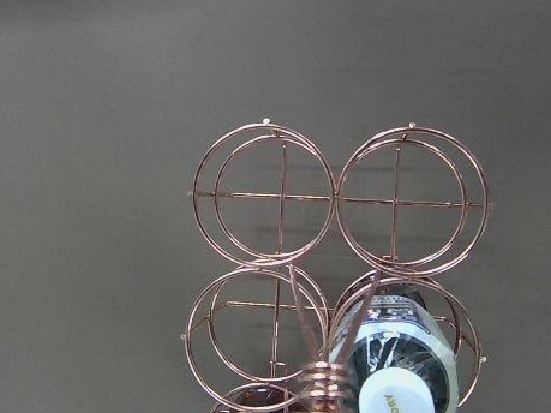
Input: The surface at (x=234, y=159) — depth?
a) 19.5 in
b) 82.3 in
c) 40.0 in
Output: a
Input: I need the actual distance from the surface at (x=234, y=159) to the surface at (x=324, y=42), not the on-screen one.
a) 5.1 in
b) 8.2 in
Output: a
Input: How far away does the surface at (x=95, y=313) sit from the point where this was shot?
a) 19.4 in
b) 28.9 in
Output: a
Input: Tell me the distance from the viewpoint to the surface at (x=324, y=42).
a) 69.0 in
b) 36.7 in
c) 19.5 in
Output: c
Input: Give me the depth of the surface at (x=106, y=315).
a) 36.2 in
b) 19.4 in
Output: b
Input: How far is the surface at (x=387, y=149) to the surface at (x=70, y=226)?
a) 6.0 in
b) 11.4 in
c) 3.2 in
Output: b
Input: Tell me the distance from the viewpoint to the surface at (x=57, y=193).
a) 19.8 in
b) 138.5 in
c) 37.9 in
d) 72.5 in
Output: a
